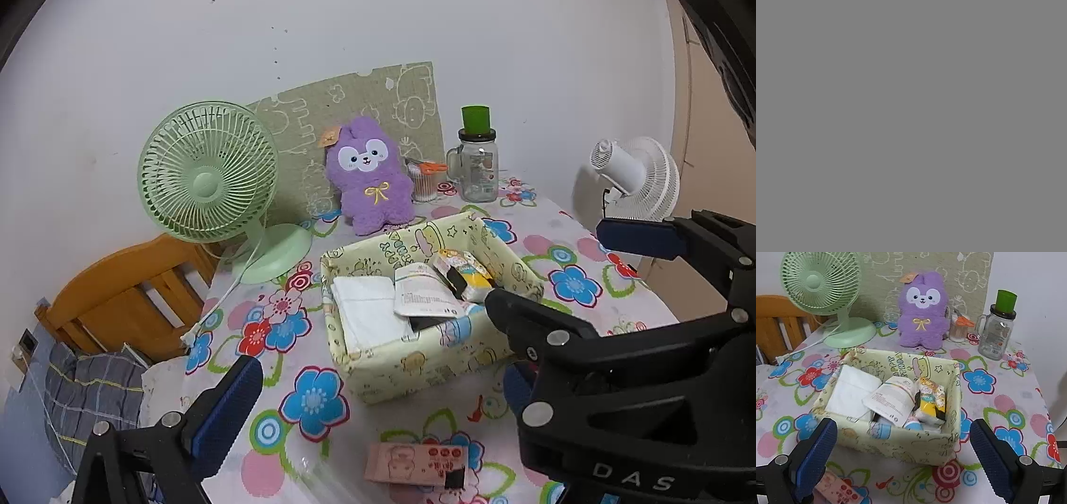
Question: Give me the depth of the folded white cloth at (852, 393). In mm, please.
Answer: About 272 mm.

Question: Give me the depth of the yellow cartoon pack at (930, 402). In mm, please.
Answer: About 281 mm.

Question: Give me the depth of the green desk fan at (822, 282). In mm, please.
Answer: About 347 mm.

Question: Give me the depth of the purple plush rabbit at (924, 319). In mm, please.
Answer: About 479 mm.

Question: Give me the depth of point (875, 338). In mm, please.
Answer: About 558 mm.

Question: Give me the depth of the yellow-green fabric basket at (902, 445). In mm, please.
Answer: About 239 mm.

Question: How far away does point (878, 482) sit from the point where this was shot? In mm, please.
Answer: Maybe 255 mm.

